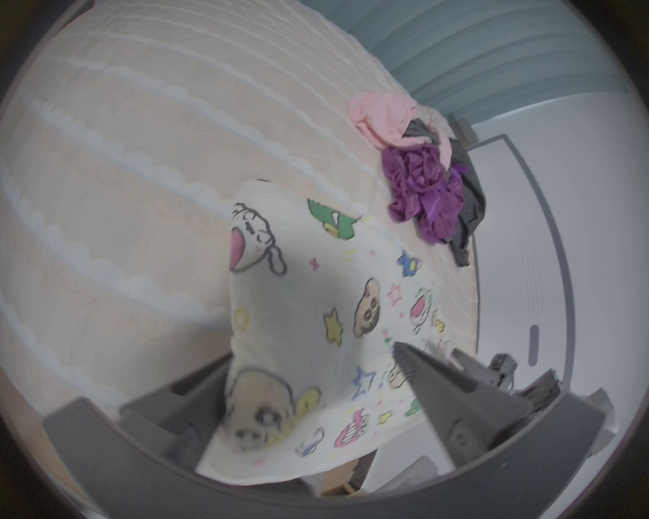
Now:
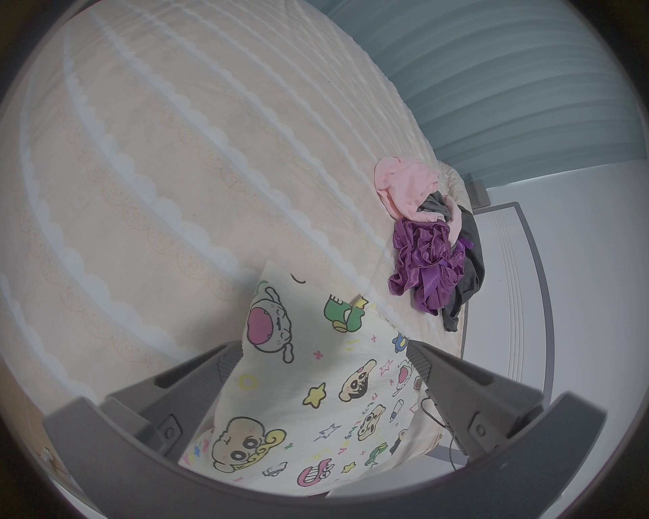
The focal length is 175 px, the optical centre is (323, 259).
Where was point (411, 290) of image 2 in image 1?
[414, 220]
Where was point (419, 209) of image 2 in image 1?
[403, 136]
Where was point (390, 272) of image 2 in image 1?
[388, 200]
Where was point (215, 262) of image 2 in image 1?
[192, 197]
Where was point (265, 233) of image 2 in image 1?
[241, 164]
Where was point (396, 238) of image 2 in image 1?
[386, 167]
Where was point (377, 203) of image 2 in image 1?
[358, 135]
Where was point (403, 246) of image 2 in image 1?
[395, 172]
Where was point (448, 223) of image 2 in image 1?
[437, 146]
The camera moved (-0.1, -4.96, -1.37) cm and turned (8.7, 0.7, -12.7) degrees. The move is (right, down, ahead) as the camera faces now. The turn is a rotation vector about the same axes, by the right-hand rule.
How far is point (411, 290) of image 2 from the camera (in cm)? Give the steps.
In image 1: (414, 220)
Lens distortion: too large to triangulate
Estimated depth ≈ 32.8 cm
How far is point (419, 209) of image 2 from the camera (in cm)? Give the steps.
In image 1: (403, 136)
Lens distortion: too large to triangulate
Estimated depth ≈ 32.3 cm
